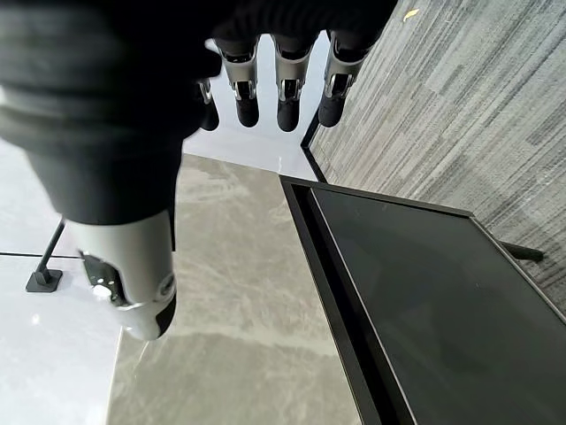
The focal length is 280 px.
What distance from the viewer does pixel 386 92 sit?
1.05 meters

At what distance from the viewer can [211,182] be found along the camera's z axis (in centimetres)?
29.9

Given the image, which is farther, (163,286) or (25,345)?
(25,345)

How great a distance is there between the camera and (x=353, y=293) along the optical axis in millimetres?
271

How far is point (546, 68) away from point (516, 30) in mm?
137

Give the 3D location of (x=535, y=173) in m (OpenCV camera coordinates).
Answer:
(0.615, -0.123, 0.642)

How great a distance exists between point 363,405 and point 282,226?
0.543 ft

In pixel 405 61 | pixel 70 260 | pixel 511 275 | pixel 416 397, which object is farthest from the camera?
pixel 405 61

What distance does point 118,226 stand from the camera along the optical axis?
65 mm

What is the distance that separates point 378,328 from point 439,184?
76.6 cm

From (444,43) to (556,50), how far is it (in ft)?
1.04

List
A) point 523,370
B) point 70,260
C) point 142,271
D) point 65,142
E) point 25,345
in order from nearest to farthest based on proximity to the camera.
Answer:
point 65,142, point 142,271, point 523,370, point 25,345, point 70,260

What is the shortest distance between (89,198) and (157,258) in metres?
0.03

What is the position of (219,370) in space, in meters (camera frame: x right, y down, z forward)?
(-0.031, 0.091, 0.176)

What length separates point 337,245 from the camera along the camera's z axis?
308 mm

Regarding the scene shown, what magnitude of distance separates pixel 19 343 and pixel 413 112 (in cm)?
123.6

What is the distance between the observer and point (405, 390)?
22.5cm

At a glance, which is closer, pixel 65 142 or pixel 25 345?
pixel 65 142

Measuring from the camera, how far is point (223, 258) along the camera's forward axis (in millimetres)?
238

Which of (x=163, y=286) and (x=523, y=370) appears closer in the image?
(x=163, y=286)

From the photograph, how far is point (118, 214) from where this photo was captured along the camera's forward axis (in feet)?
0.20

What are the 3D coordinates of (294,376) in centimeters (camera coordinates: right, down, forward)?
(1.7, 10.3, 19.1)

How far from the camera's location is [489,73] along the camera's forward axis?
739 mm
